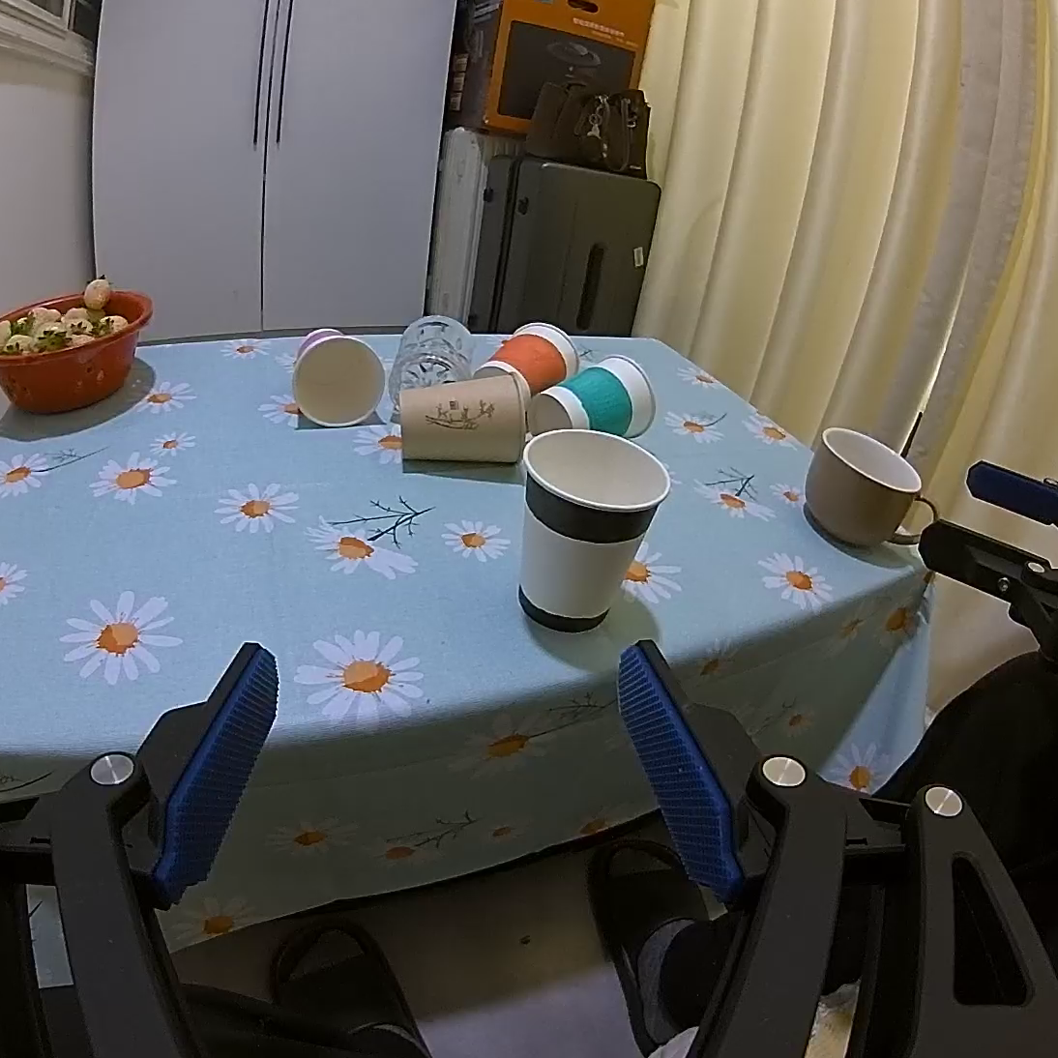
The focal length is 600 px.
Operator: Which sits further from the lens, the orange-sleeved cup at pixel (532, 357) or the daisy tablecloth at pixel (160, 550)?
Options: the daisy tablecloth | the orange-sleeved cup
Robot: the orange-sleeved cup
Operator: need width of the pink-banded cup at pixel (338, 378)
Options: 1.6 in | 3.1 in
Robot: 3.1 in
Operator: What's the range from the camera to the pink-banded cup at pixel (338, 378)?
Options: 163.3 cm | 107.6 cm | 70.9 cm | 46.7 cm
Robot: 46.7 cm
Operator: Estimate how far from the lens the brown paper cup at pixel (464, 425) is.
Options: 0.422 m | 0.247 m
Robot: 0.422 m
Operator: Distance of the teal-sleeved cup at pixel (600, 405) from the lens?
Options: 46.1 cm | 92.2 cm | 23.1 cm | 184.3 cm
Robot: 46.1 cm
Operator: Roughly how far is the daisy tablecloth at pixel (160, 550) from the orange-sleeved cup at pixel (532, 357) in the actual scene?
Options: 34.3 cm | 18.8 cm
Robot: 34.3 cm
